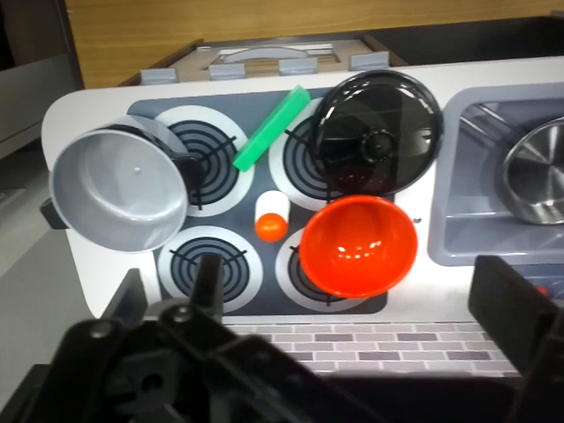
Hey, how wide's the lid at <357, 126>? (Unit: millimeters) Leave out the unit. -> 122
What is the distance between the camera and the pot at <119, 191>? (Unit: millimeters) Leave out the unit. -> 485
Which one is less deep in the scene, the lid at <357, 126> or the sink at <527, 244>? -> lid
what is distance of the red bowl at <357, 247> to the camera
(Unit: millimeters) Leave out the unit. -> 463
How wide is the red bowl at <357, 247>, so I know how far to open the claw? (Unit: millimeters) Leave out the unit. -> 110
